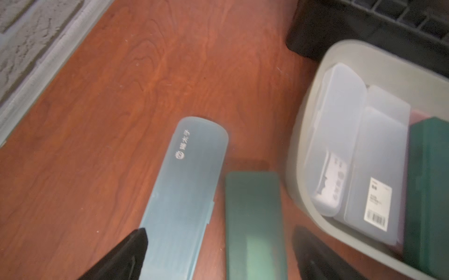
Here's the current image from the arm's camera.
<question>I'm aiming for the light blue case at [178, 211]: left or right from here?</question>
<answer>Looks like left.</answer>
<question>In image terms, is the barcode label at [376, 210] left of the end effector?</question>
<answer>no</answer>
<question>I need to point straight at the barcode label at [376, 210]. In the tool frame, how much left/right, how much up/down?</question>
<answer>The in-plane displacement from the gripper axis to the barcode label at [376, 210] amounts to 20.3 cm right and 7.7 cm down.</answer>
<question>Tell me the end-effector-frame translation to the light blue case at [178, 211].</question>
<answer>It's 5.2 cm left, 6.6 cm down and 7.3 cm forward in the gripper's frame.</answer>
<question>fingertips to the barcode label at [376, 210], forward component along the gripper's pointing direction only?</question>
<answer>Approximately 8.3 cm.</answer>
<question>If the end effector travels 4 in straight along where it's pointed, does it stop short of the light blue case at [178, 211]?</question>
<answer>no</answer>
